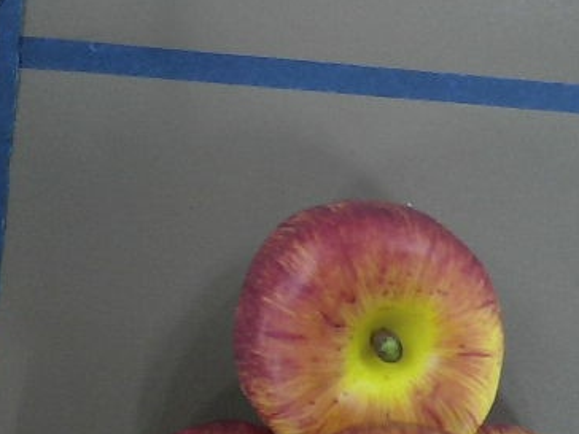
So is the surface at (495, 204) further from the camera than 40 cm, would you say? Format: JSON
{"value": false}
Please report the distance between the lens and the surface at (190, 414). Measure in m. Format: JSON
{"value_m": 0.229}
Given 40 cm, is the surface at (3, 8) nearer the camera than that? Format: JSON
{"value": true}
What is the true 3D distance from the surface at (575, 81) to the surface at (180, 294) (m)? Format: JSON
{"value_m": 0.142}
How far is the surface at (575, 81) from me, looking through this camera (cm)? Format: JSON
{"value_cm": 23.3}
